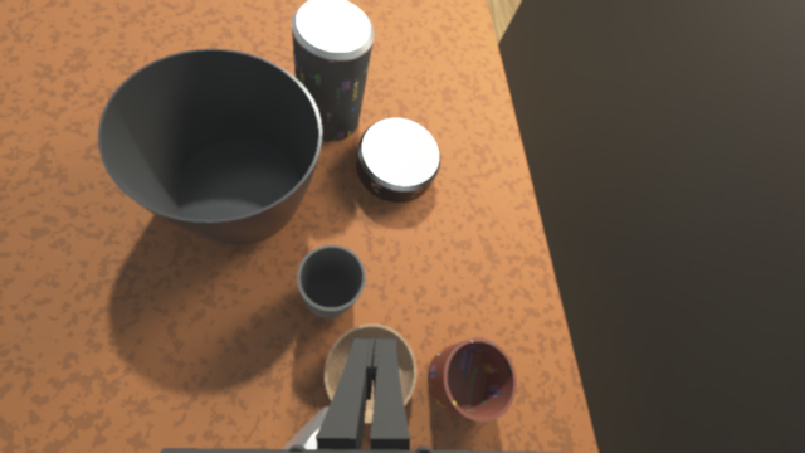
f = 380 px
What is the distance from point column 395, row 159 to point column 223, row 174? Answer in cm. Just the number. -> 16.4
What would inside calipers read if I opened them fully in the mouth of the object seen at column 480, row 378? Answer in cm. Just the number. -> 5.5
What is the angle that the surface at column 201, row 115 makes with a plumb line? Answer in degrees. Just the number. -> 12
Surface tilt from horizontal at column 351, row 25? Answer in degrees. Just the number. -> 0
